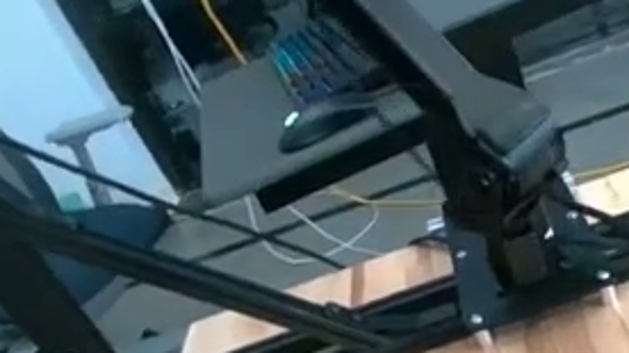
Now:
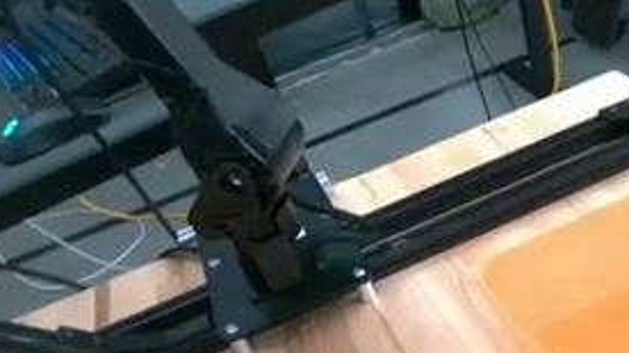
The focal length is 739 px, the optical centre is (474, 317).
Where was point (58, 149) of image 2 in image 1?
[328, 139]
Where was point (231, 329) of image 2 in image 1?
[476, 319]
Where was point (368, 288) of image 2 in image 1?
[609, 291]
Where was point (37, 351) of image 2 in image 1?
[304, 322]
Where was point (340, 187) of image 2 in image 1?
[585, 188]
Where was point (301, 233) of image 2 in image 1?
[549, 232]
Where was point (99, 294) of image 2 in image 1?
[355, 274]
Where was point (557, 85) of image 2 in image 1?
out of view
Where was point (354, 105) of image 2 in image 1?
[583, 102]
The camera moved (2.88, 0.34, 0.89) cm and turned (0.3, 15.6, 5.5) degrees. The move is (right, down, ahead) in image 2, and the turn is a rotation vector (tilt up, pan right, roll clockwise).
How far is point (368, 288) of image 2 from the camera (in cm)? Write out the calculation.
In image 1: (609, 291)
Lens distortion: small
Corrected for the turn = (609, 291) rotated by (-0.3, -15.6, -5.5) degrees = (404, 292)
Parallax in x = 404 − 368 = 36 px
Pixels from centre = 404 − 474 = -70 px
Depth = (focal length × move right − pixels from centre × move ahead) ÷ parallax = (739 × 2.88 − (-70) × 0.89) ÷ 36 = (2128.32 − (-62.3)) ÷ 36 = 2190.62 ÷ 36 = 60.9 cm
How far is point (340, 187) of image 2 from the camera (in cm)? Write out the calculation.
In image 1: (585, 188)
Lens distortion: small
Corrected for the turn = (585, 188) rotated by (-0.3, -15.6, -5.5) degrees = (370, 192)
Parallax in x = 370 − 340 = 30 px
Pixels from centre = 370 − 474 = -104 px
Depth = (focal length × move right − pixels from centre × move ahead) ÷ parallax = (739 × 2.88 − (-104) × 0.89) ÷ 30 = (2128.32 − (-92.56)) ÷ 30 = 2220.88 ÷ 30 = 74.0 cm
